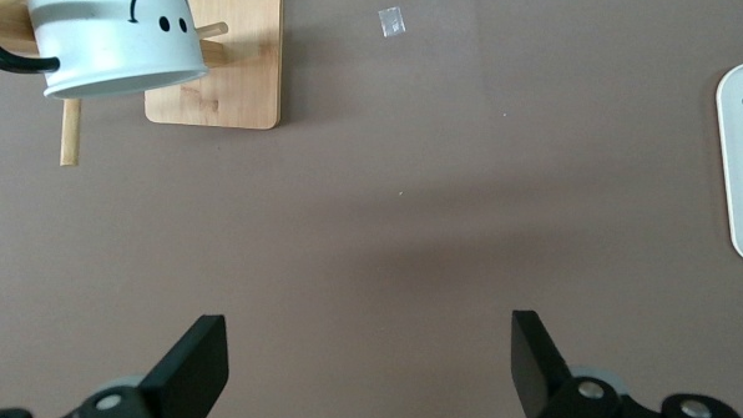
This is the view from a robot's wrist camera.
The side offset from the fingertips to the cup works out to 153 millimeters left.
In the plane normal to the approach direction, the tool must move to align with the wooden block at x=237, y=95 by 181 millimeters left and 80 millimeters up.
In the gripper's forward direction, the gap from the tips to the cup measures 118 millimeters.
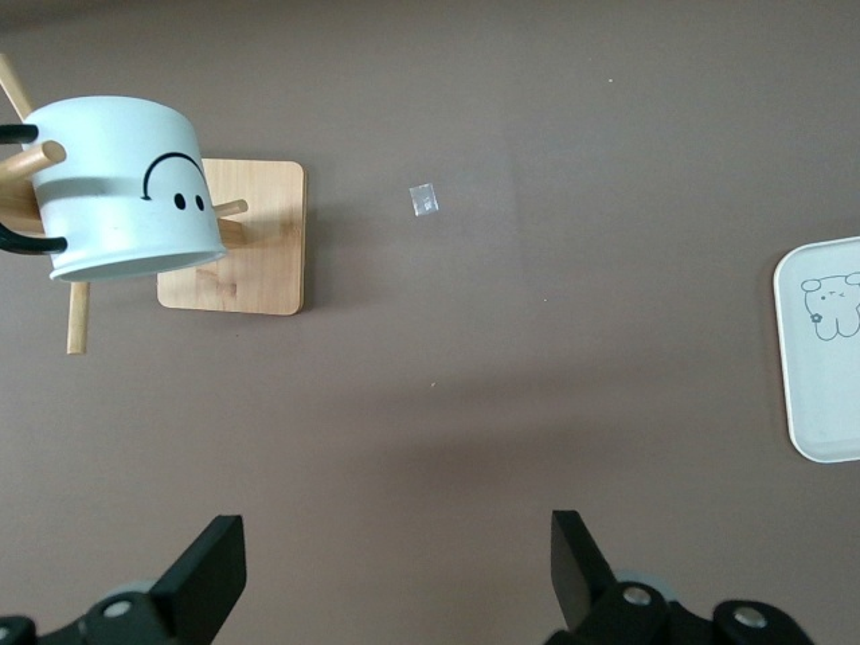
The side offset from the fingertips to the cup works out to 152 millimeters left.
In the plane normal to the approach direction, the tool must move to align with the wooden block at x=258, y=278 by 178 millimeters left and 80 millimeters up.
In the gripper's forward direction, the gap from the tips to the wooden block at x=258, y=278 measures 400 millimeters.
